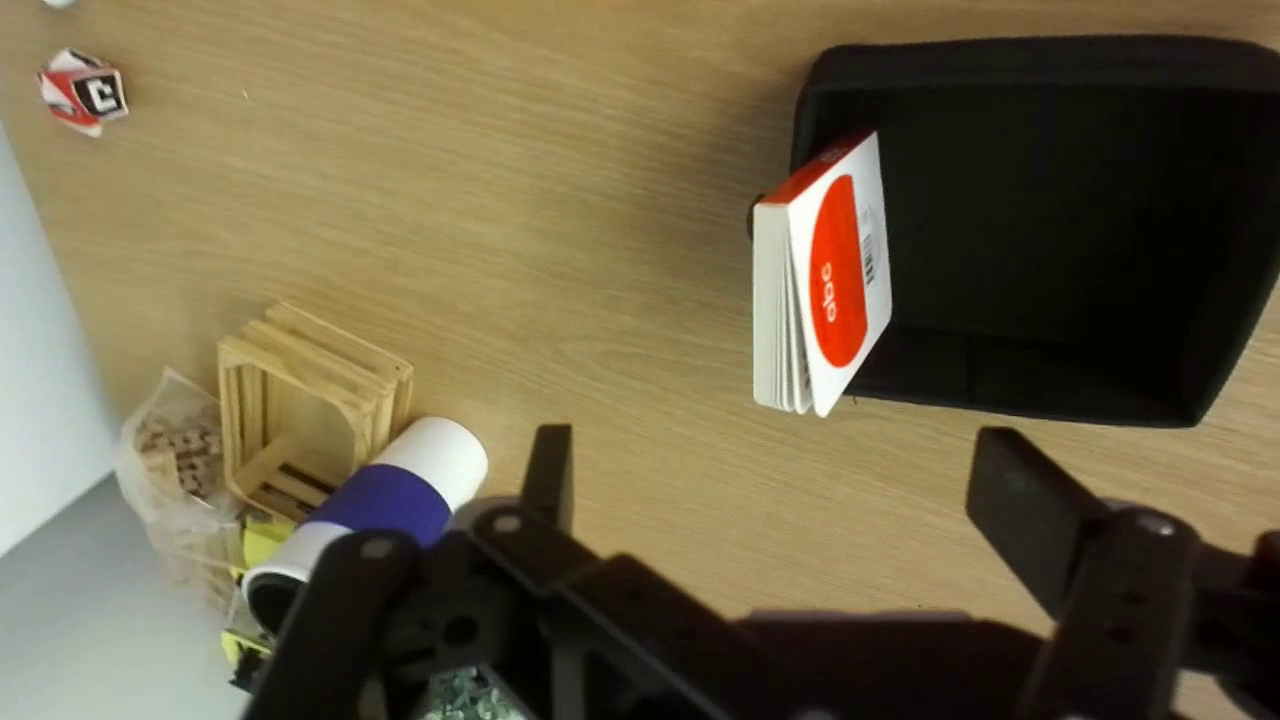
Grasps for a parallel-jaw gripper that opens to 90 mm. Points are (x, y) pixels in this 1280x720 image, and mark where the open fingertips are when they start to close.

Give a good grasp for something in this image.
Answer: [[38, 34], [143, 147]]

